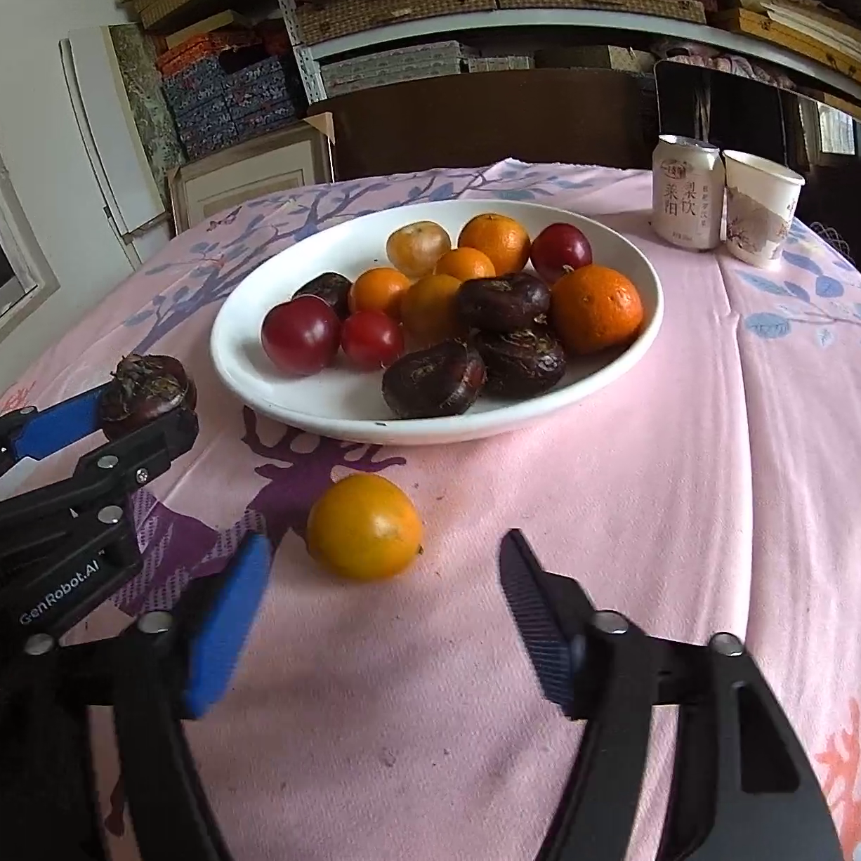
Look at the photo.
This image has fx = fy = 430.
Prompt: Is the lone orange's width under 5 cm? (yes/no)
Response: yes

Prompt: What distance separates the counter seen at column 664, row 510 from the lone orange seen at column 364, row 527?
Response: 11.0 cm

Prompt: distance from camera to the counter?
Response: 13.6 cm

